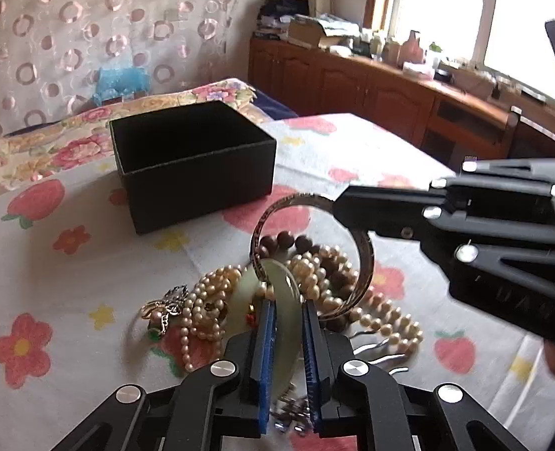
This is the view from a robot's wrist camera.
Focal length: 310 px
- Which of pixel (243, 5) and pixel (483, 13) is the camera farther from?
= pixel (243, 5)
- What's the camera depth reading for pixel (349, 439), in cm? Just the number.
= 12.9
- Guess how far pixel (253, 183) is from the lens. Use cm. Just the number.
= 26.4
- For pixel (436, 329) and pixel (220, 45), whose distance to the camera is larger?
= pixel (220, 45)
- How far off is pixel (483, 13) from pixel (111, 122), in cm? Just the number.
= 185.9
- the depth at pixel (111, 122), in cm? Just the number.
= 26.6
